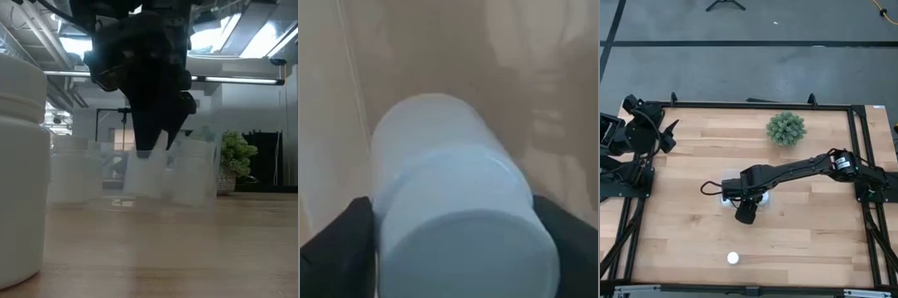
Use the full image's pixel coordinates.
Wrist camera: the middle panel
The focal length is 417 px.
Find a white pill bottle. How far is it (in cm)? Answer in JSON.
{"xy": [459, 231], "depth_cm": 7.7}
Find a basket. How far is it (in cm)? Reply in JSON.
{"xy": [434, 45], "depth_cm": 14.4}
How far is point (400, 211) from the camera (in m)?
0.085
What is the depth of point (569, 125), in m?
0.148
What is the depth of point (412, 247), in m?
0.078
